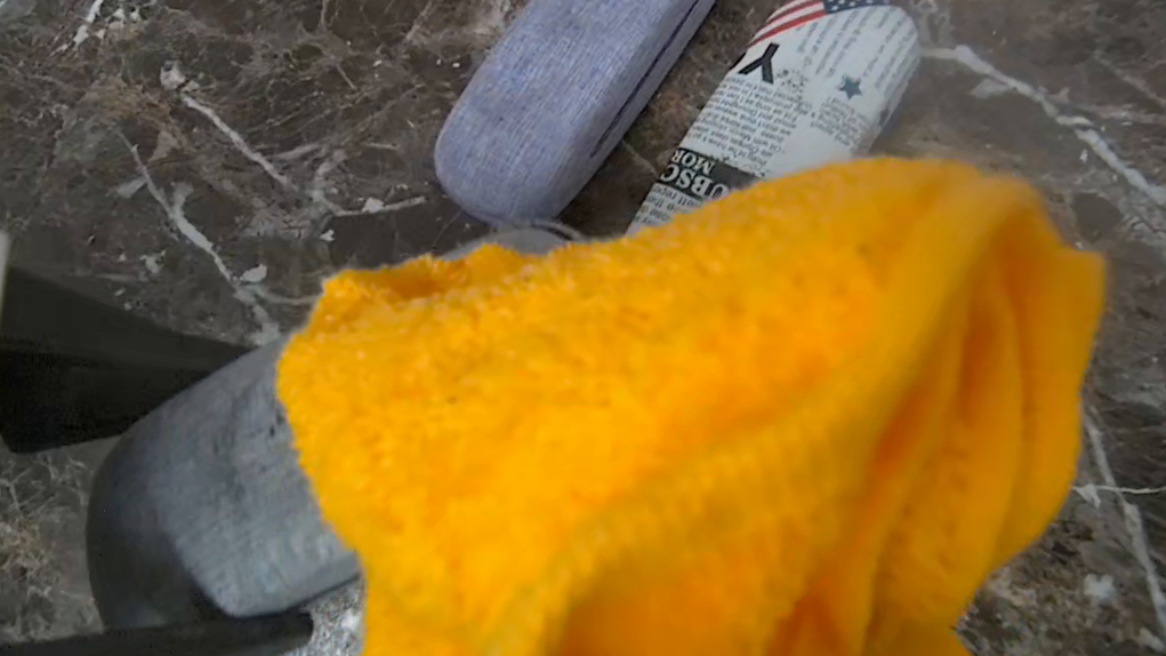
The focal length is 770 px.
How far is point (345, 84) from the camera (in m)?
0.358
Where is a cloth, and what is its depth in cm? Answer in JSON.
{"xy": [681, 462], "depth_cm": 6.9}
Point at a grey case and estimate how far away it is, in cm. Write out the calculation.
Position in the image: (581, 57)
Edges: (527, 3), (651, 92)
Apparent span = √((651 − 527)² + (92 − 3)²) = 153 px
Physical span ≈ 6.1 cm
Distance = focal length × physical span / apparent span = 770 × 6.1 / 153 = 30.7 cm
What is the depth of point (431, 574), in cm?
7.3
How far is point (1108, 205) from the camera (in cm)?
27.7
